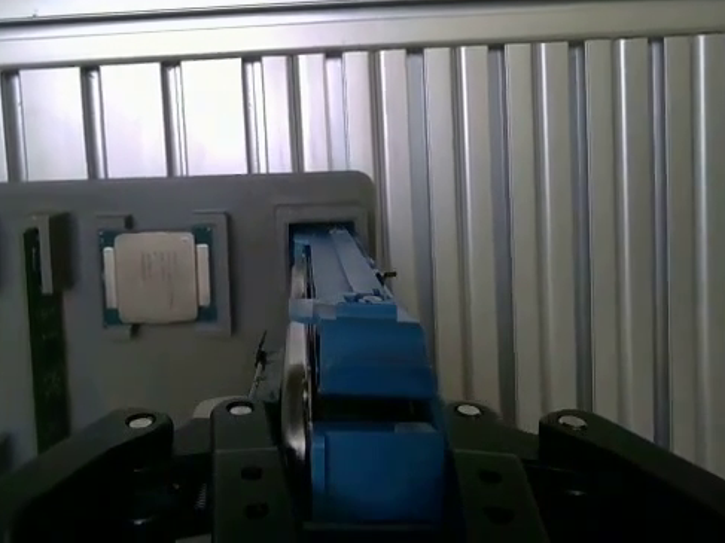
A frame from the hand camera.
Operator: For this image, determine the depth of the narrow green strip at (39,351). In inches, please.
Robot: The depth is 10.4 in.
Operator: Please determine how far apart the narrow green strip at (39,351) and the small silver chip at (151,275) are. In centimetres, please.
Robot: It comes to 6.1 cm.
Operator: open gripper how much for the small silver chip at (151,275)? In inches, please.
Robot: I'd say 1.5 in.
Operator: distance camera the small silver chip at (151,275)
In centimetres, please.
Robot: Close to 26.7 cm.
